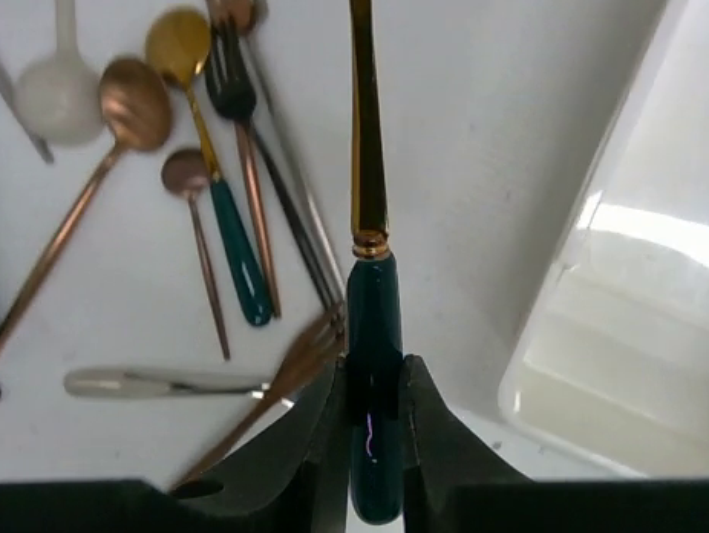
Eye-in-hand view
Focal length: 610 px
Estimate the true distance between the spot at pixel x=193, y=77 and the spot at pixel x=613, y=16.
The Euclidean distance from the spot at pixel x=193, y=77 to the spot at pixel x=613, y=16 measures 22.8 centimetres.
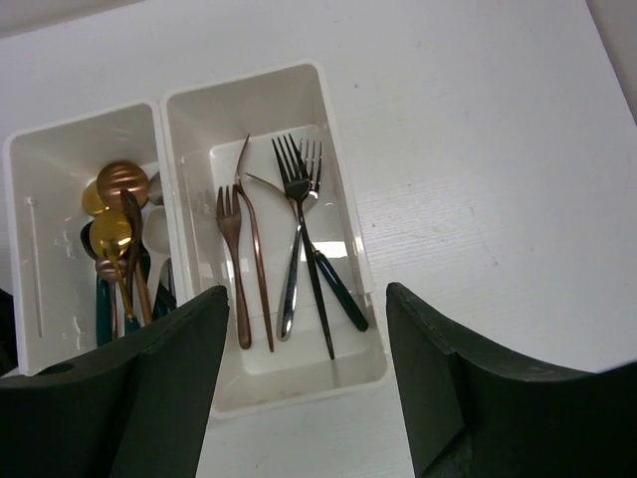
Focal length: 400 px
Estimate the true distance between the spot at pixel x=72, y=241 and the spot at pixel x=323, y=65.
The Euclidean distance from the spot at pixel x=72, y=241 to the spot at pixel x=323, y=65 measures 31.7 centimetres.
